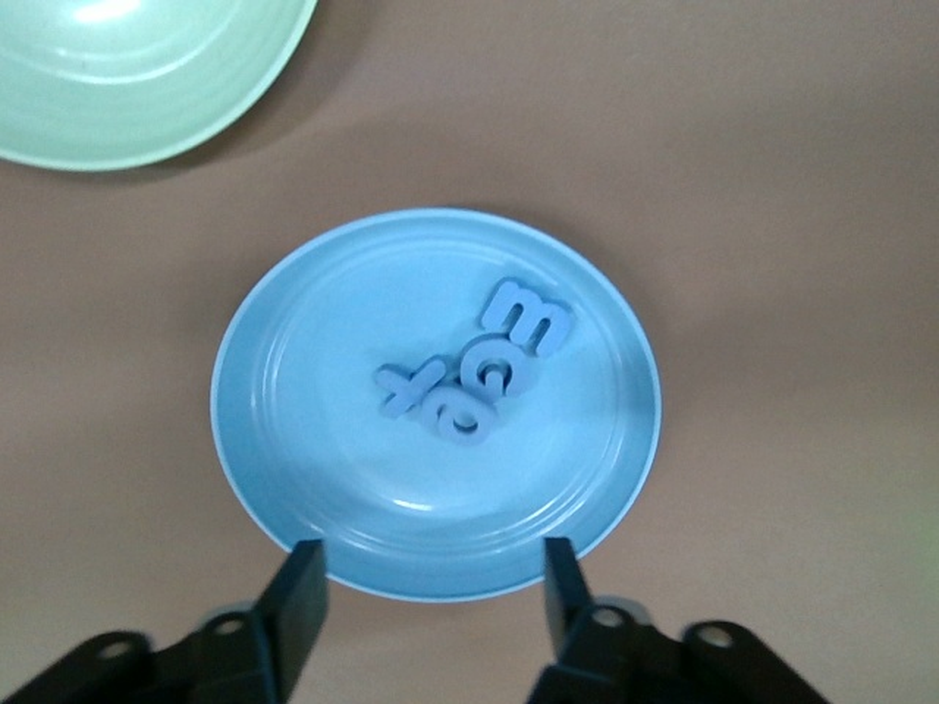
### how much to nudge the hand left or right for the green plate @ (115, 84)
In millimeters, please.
120 mm to the left.

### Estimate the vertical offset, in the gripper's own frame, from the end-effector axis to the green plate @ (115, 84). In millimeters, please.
153 mm up.

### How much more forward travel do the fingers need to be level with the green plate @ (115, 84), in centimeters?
Approximately 6.3 cm.

